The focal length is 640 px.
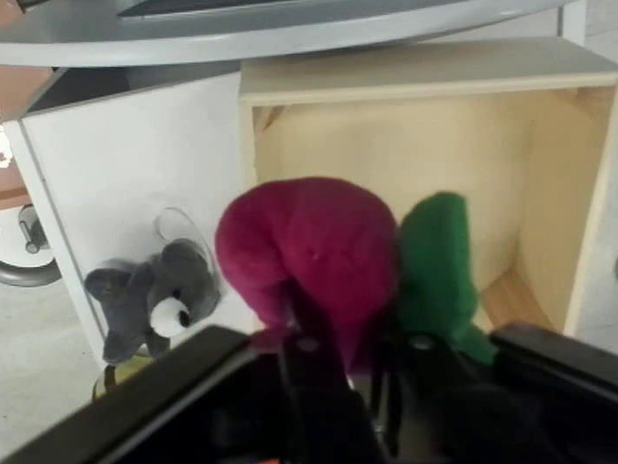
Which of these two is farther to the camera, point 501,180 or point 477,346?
point 501,180

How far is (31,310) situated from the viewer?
132.1 centimetres

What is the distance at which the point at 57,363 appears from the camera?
1.39 meters

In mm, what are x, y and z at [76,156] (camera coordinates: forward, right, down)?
(298, -112, -36)

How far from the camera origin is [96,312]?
1.117 ft

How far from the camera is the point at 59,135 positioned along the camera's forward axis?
0.961ft

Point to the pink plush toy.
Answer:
[322, 245]

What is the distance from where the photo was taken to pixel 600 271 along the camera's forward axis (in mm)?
1271

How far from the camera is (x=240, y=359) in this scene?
12.0 centimetres

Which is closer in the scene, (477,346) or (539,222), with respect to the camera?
(477,346)

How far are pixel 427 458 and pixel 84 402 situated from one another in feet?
4.87

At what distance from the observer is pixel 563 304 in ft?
0.89

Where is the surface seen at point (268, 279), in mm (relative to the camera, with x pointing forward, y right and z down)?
(148, -10, 11)

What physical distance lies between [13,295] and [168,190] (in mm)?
1152

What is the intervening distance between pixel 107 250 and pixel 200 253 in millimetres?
49

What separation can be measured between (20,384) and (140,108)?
4.397 feet

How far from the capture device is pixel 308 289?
14.4 cm
